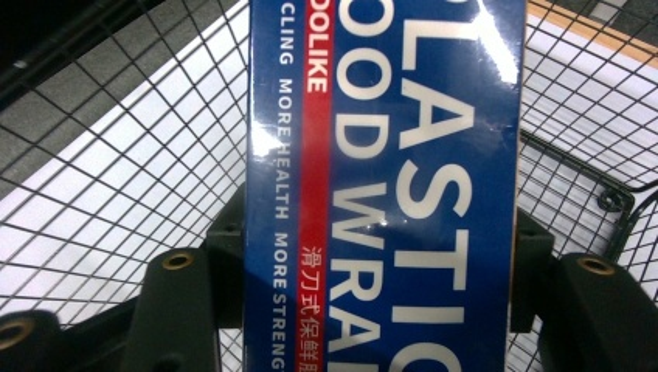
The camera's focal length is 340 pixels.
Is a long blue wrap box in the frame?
yes
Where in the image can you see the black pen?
No black pen in view, so I can't say.
